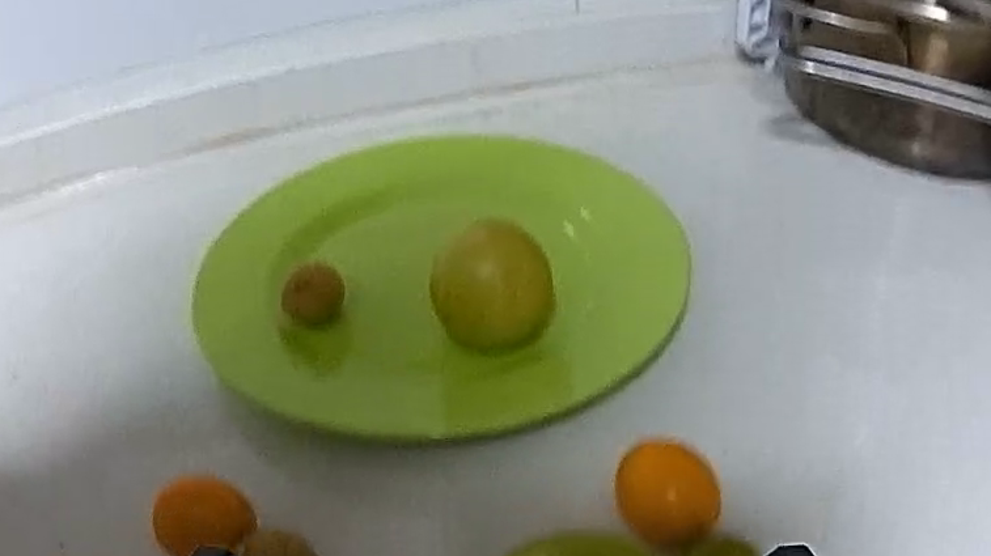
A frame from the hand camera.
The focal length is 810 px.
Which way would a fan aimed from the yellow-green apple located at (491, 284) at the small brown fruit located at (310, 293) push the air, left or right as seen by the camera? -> Left.
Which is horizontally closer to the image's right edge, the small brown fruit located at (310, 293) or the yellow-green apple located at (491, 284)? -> The yellow-green apple.
